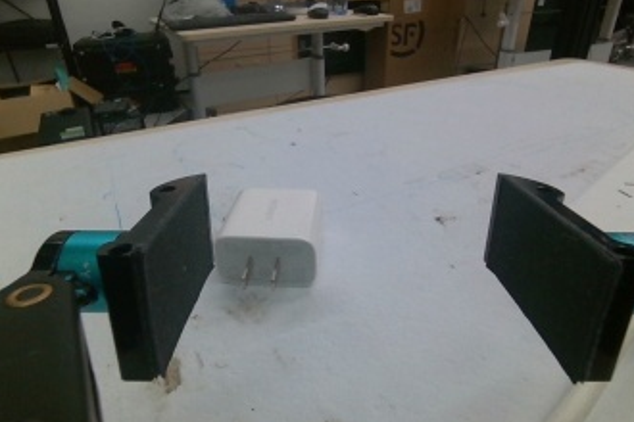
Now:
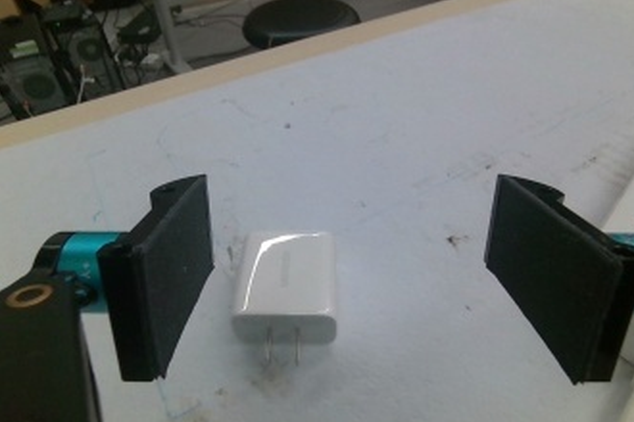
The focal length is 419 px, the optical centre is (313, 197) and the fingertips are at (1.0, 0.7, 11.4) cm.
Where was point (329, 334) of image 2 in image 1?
[309, 271]
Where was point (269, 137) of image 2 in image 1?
[275, 150]
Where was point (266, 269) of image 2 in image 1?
[253, 209]
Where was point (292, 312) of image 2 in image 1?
[272, 236]
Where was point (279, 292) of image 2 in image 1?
[263, 223]
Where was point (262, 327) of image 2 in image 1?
[243, 256]
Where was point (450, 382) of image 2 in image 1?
[430, 319]
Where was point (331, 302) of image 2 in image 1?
[312, 235]
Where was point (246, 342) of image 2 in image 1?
[228, 280]
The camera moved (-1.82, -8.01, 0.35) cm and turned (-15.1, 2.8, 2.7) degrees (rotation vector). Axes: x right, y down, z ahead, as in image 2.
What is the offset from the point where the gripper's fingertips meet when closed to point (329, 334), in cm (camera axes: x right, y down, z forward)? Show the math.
Match in image 1: (309, 271)
Lens distortion: small
Corrected for the turn = (309, 271) rotated by (15.1, -2.8, -2.7) degrees = (289, 160)
Shift in y = 160 - 334 = -174 px
Pixels from centre = 160 - 197 = -37 px
Depth = (focal length × move down - pixels from centre × move ahead) / shift = (419 × (-8.01) - (-37) × 0.35) / (-174) = (-3356.19 - (-12.95)) / (-174) = -3343.24 / (-174) = 19.2 cm
Right of the camera = (x - centre x) × depth / focal length = (329 - 313) × 19.2 / 419 = 0.7 cm
Down from the camera = (y - centre y) × depth / focal length = (334 - 197) × 19.2 / 419 = 6.3 cm
From the fingertips = (right, down, depth) - fingertips = (0.7, 6.3, 19.2) - (1.0, 0.7, 11.4) = (-0.3, 5.6, 7.8) cm
Between the fingers? no
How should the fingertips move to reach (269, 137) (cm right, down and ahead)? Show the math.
Match in image 1: (275, 150)
Lens distortion: small
Corrected for the turn = (275, 150) rotated by (15.1, -2.8, -2.7) degrees = (246, 34)
Shift in y = 34 - 137 = -103 px
Pixels from centre = 34 - 197 = -163 px
Depth = (focal length × move down - pixels from centre × move ahead) / shift = (419 × (-8.01) - (-163) × 0.35) / (-103) = (-3356.19 - (-57.05)) / (-103) = -3299.14 / (-103) = 32.0 cm
Right of the camera = (x - centre x) × depth / focal length = (269 - 313) × 32.0 / 419 = -3.4 cm
Down from the camera = (y - centre y) × depth / focal length = (137 - 197) × 32.0 / 419 = -4.6 cm
From the fingertips = (right, down, depth) - fingertips = (-3.4, -4.6, 32.0) - (1.0, 0.7, 11.4) = (-4.4, -5.3, 20.6) cm
Between the fingers? no
